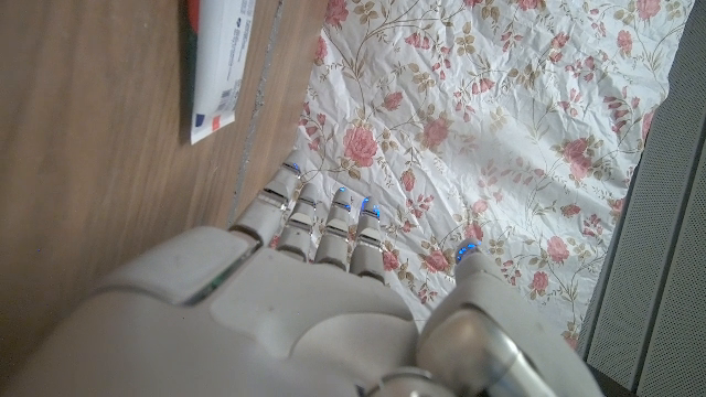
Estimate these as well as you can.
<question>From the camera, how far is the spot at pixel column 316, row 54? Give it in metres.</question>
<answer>around 0.517 m</answer>
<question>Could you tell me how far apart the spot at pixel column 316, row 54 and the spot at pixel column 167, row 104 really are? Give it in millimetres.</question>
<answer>around 453 mm</answer>
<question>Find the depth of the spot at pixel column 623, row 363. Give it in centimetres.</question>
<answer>around 105.5 cm</answer>
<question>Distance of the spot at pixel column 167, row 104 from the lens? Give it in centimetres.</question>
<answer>around 13.6 cm</answer>
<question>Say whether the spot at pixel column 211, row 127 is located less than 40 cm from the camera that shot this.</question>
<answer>yes</answer>
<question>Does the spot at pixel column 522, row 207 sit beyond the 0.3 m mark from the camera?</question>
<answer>yes</answer>
